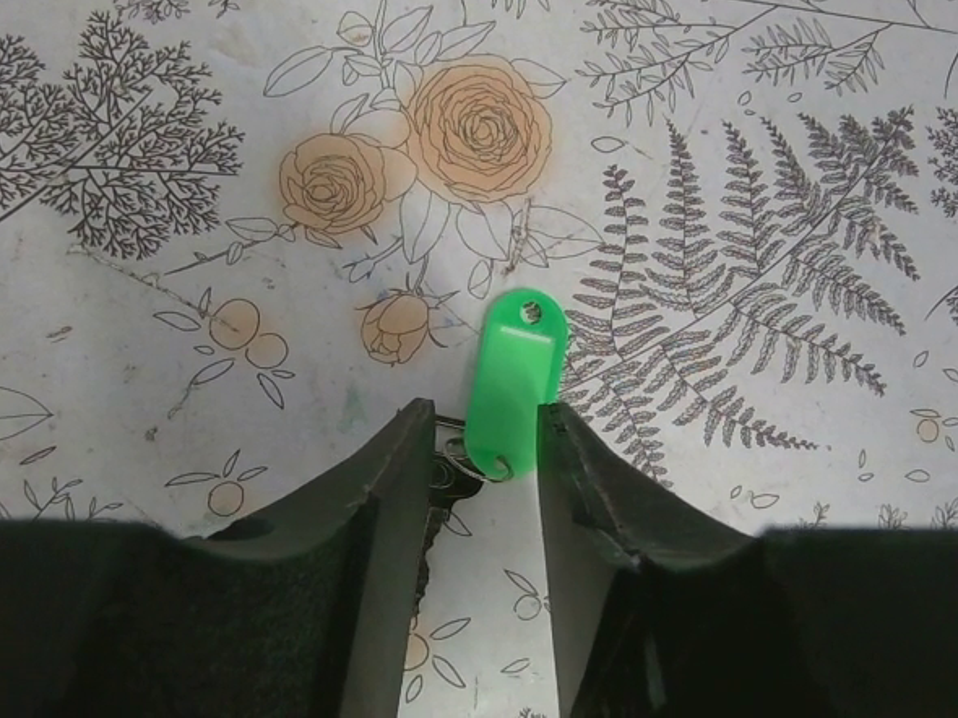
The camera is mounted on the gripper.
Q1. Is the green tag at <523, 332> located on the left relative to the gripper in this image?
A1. no

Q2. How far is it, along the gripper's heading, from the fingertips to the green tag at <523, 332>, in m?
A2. about 0.025m

